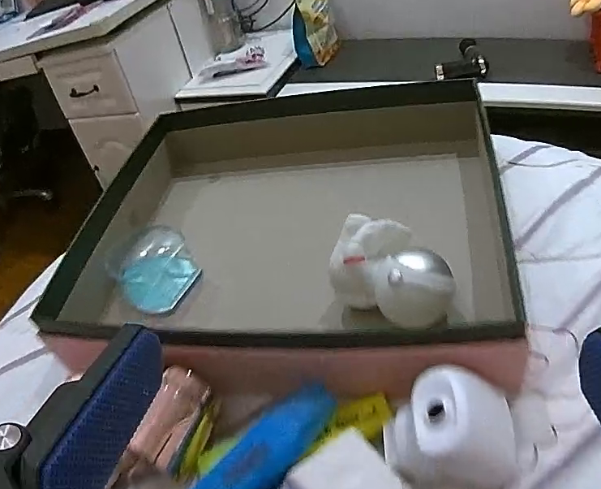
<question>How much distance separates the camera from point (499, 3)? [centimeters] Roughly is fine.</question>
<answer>Around 116cm.</answer>
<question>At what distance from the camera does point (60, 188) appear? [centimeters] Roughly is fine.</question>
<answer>Around 200cm.</answer>
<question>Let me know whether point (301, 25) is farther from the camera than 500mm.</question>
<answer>Yes.</answer>
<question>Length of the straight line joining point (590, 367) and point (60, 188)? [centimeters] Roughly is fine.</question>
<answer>Around 222cm.</answer>
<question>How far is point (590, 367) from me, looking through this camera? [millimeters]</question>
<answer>Around 96mm.</answer>
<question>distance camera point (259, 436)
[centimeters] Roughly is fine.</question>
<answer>Around 23cm.</answer>
